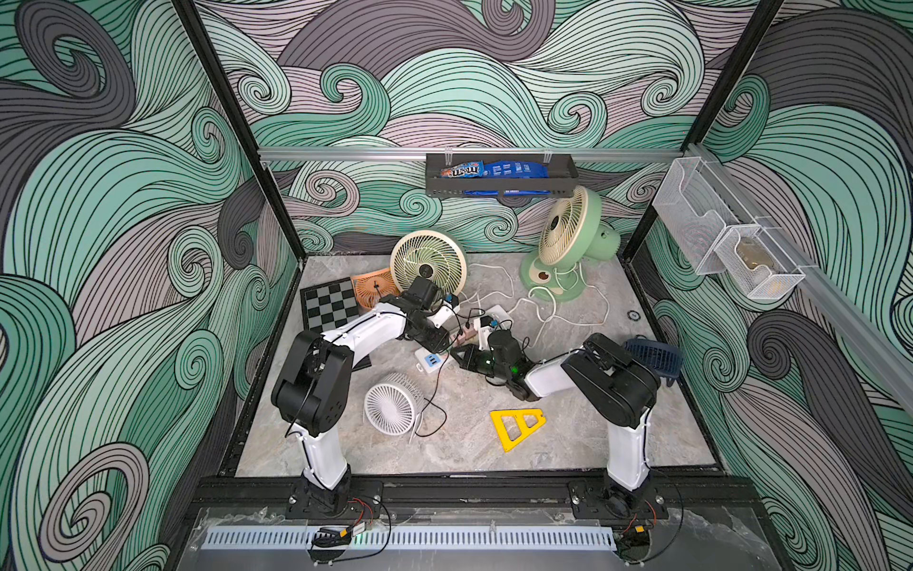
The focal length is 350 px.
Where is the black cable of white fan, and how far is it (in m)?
(432, 401), 0.892 m
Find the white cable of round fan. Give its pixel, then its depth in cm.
(478, 297), 109.8 cm
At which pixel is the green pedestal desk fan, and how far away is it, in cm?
(572, 236), 88.2 cm
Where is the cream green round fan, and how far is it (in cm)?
(420, 255), 100.1 cm
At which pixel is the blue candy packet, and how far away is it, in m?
(501, 168), 0.932 m
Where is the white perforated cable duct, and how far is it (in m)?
(213, 537), 0.712 m
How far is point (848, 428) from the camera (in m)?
0.594
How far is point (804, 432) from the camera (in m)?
0.666
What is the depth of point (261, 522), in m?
0.723
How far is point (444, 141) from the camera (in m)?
0.981
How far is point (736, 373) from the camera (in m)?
0.819
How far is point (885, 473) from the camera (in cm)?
54.4
